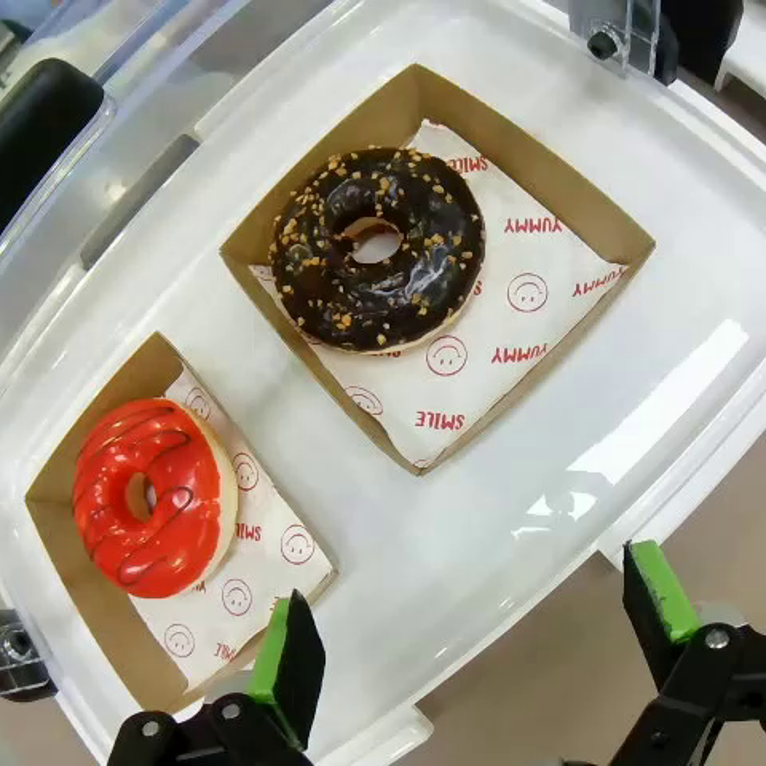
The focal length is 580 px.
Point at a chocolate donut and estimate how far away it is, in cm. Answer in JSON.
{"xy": [361, 307], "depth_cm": 23.0}
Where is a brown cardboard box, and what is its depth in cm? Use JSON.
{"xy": [417, 94], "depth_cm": 25.1}
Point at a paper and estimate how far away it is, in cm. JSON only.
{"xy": [201, 626], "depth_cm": 25.5}
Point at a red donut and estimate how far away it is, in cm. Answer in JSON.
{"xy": [147, 447], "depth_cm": 24.3}
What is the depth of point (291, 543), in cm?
24.2
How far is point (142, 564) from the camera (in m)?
0.237
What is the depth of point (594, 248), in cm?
23.9
